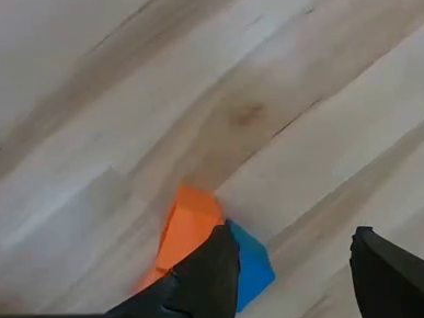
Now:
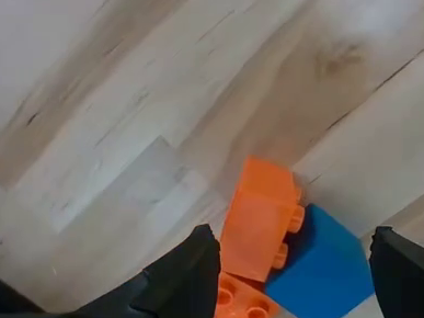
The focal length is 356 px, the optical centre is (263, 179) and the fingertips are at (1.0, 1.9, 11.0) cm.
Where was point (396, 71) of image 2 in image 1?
[288, 123]
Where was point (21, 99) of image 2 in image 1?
out of view
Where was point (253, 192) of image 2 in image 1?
[187, 210]
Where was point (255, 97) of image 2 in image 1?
[186, 140]
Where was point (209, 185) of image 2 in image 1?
[147, 207]
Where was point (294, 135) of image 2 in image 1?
[215, 168]
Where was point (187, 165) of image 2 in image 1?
[131, 190]
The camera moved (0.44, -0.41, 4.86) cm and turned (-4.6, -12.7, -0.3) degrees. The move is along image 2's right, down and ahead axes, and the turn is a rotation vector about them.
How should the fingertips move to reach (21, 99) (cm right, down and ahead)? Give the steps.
In image 1: out of view, so can't triangulate
Estimated depth ~ 13.5 cm
Right of the camera = (x - centre x) * depth / focal length = (21 - 263) * 13.5 / 356 = -9.2 cm
Down from the camera = (y - centre y) * depth / focal length = (99 - 179) * 13.5 / 356 = -3.0 cm
Offset = (right, down, depth) - fingertips = (-9.2, -3.0, 13.5) - (1.0, 1.9, 11.0) = (-10.2, -4.9, 2.5) cm
Between the fingers? no
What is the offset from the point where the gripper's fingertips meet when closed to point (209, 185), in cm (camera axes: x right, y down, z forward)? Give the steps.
In image 1: (147, 207)
Lens distortion: small
With the camera's turn undone = (147, 207) rotated by (4.6, 12.7, 0.3) degrees = (230, 177)
Disparity in x = 230 - 209 = 21 px
Pixels from centre = 230 - 263 = -33 px
Depth = (focal length * move right - pixels from centre * move ahead) / disparity = (356 * 0.44 - (-33) * 4.86) / 21 = (156.64 - (-160.38)) / 21 = 317.02 / 21 = 15.1 cm
Right of the camera = (x - centre x) * depth / focal length = (209 - 263) * 15.1 / 356 = -2.3 cm
Down from the camera = (y - centre y) * depth / focal length = (185 - 179) * 15.1 / 356 = 0.3 cm
Offset = (right, down, depth) - fingertips = (-2.3, 0.3, 15.1) - (1.0, 1.9, 11.0) = (-3.3, -1.6, 4.1) cm
Between the fingers? no
